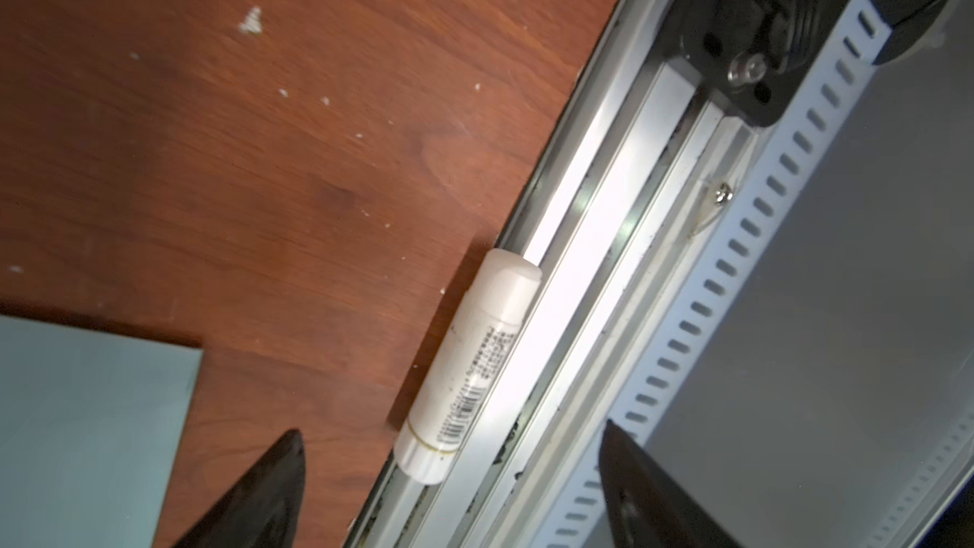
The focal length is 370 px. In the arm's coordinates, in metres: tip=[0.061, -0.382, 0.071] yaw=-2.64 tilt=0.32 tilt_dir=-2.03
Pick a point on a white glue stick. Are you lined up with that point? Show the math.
White glue stick: at (466, 365)
Where the gripper would land: (409, 319)
Error right in the image ≈ 0.018 m
Error up in the image ≈ -0.010 m
Image right, in the arm's axes = (cos(yaw), sin(yaw)) = (cos(-2.64), sin(-2.64)) = (-0.877, -0.481)
Image up, in the arm's axes = (-sin(yaw), cos(yaw)) = (0.481, -0.877)
Move = error right × image right + error up × image up = 0.018 × (-0.877, -0.481) + (-0.010) × (0.481, -0.877) = (-0.021, 0.000) m
Target = tip + move = (0.061, -0.382) + (-0.021, 0.000) = (0.040, -0.382) m
Distance to move = √((-0.021)² + 0.000²) = 0.021 m
Lined up (within 0.02 m)? 0.021 ≥ 0.02, so no
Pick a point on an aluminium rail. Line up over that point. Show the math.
Aluminium rail: at (591, 234)
Where the gripper would land: (409, 319)
Error right in the image ≈ 0.085 m
Error up in the image ≈ 0.029 m
Image right, in the arm's axes = (cos(yaw), sin(yaw)) = (cos(-2.64), sin(-2.64)) = (-0.877, -0.481)
Image up, in the arm's axes = (-sin(yaw), cos(yaw)) = (0.481, -0.877)
Move = error right × image right + error up × image up = 0.085 × (-0.877, -0.481) + 0.029 × (0.481, -0.877) = (-0.061, -0.066) m
Target = tip + move = (0.061, -0.382) + (-0.061, -0.066) = (0.000, -0.448) m
Distance to move = √((-0.061)² + (-0.066)²) = 0.090 m
Lined up before the move (within 0.02 m)? 0.090 ≥ 0.02, so no
